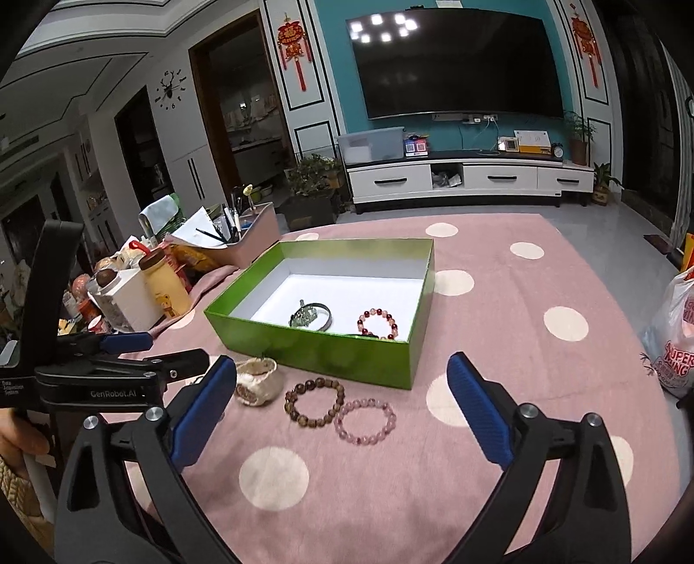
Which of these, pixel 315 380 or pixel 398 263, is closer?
pixel 315 380

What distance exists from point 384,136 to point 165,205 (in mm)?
1528

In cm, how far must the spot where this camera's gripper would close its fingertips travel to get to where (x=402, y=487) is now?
15.2

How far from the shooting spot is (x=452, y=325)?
12.65 inches

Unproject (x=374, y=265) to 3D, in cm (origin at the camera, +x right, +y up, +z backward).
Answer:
(5.0, 2.6, -43.0)

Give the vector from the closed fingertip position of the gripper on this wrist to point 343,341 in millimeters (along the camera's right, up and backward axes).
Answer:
(-1, -19, -116)

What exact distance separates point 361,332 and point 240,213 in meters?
0.505

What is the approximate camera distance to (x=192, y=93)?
192.6cm

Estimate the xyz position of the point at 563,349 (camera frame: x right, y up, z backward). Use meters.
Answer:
(0.265, -0.081, -0.232)

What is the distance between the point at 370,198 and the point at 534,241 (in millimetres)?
1600

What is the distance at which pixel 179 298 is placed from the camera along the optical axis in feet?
1.541

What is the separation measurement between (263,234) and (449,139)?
6.135 feet

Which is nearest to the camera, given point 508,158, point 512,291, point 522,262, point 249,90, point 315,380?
point 315,380

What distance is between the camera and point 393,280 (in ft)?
1.406

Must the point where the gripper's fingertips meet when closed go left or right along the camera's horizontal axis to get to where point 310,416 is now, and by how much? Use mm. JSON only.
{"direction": "left", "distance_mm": 36}

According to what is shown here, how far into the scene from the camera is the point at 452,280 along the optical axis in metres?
0.399

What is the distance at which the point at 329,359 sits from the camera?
10.77 inches

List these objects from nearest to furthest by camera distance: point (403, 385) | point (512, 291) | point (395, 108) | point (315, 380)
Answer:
point (403, 385) → point (315, 380) → point (512, 291) → point (395, 108)

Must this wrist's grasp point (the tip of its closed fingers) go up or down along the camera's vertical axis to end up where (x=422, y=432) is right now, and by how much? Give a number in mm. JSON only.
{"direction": "down", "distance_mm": 104}

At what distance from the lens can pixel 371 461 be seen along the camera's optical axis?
0.656ft

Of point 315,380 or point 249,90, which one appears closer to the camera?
point 315,380

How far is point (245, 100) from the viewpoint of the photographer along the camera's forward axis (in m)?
3.359

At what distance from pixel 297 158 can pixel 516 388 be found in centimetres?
236.1

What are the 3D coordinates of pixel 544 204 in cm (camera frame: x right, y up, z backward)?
(158.0, 60.8, -159.4)

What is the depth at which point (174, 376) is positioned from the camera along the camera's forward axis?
0.436 ft

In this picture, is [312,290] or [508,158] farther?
[508,158]

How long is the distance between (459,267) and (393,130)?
61.86 inches
